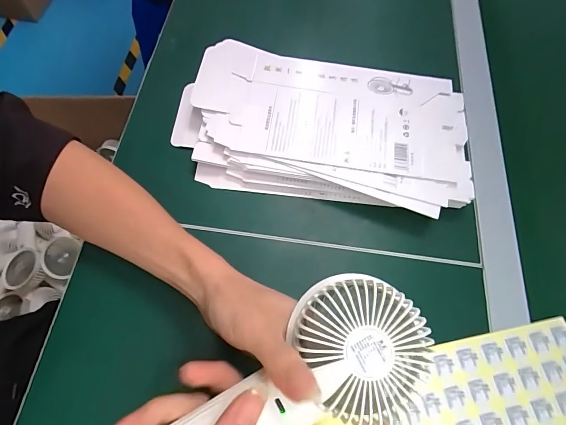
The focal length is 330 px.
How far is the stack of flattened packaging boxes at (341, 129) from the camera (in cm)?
37.3
